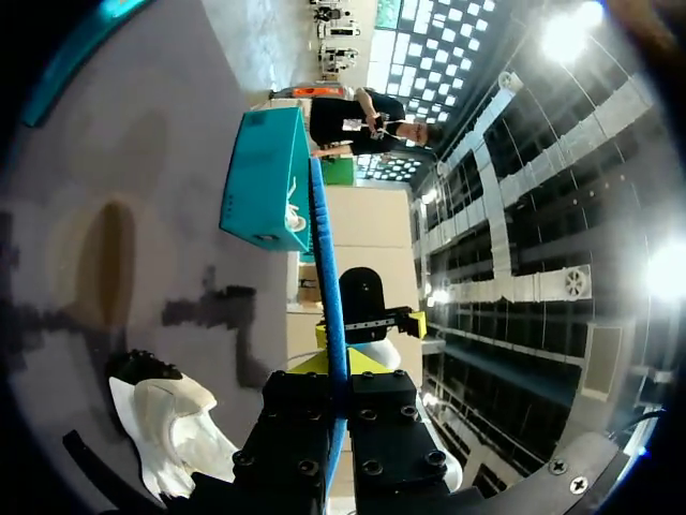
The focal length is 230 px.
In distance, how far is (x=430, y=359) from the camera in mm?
7401

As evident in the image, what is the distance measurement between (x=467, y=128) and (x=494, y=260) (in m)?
4.596

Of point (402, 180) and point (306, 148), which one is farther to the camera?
point (402, 180)

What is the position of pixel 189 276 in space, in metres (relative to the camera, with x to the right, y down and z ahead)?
(-0.244, 0.022, 0.305)

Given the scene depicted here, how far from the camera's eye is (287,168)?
1.353 feet

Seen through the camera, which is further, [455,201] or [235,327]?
[455,201]

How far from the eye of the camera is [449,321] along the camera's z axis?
279.23 inches

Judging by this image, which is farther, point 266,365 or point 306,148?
point 266,365

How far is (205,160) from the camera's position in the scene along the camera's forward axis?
31.8cm

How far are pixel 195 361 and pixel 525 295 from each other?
6.239 meters

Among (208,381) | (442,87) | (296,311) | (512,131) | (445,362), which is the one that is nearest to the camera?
(208,381)

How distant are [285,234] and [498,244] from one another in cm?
652.2

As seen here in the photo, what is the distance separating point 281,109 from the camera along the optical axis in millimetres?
428

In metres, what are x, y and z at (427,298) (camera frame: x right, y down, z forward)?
(3.161, 1.321, 7.837)

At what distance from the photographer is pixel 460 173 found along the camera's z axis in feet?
21.875

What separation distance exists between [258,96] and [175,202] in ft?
8.944

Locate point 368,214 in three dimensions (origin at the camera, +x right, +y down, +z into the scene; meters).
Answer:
(0.330, -0.590, 2.693)

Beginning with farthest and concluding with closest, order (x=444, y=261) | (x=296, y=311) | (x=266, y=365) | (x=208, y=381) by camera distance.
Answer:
(x=444, y=261)
(x=296, y=311)
(x=266, y=365)
(x=208, y=381)

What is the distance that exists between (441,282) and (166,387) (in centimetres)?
840.1

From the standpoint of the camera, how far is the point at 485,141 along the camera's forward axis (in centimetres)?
528.3

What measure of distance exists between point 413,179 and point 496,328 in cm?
624.5

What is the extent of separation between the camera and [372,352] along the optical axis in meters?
0.466

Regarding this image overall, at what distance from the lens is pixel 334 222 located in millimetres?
2668
